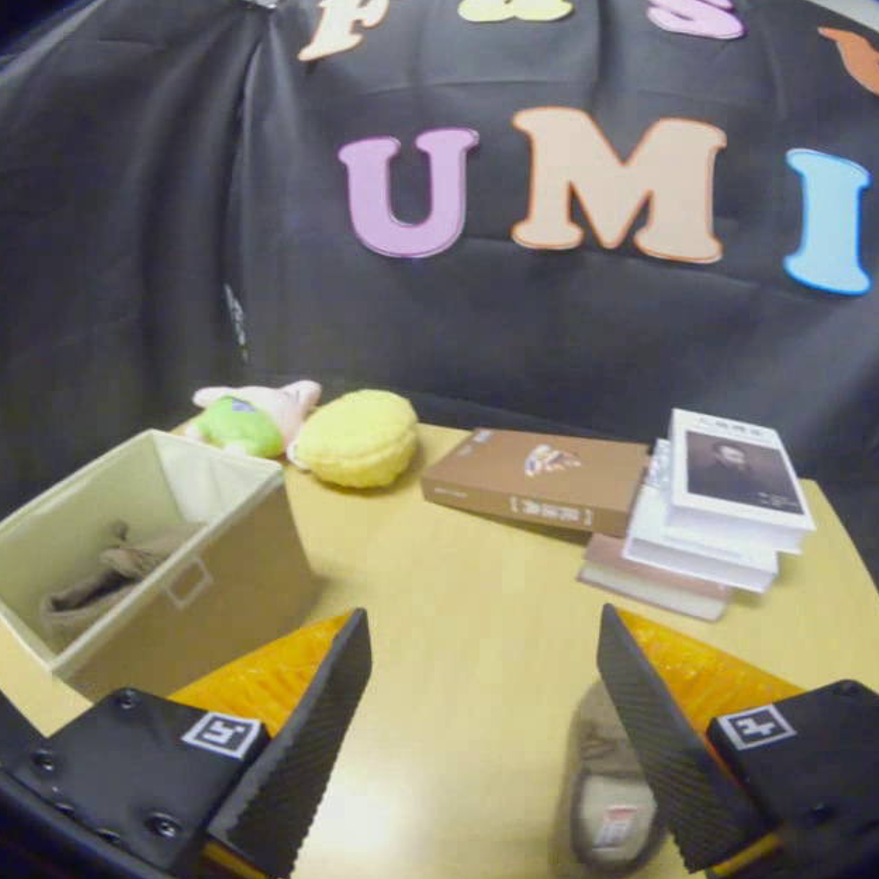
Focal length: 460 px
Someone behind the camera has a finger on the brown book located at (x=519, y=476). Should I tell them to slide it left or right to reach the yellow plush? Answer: Left.
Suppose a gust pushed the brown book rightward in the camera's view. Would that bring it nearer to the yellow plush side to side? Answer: No.
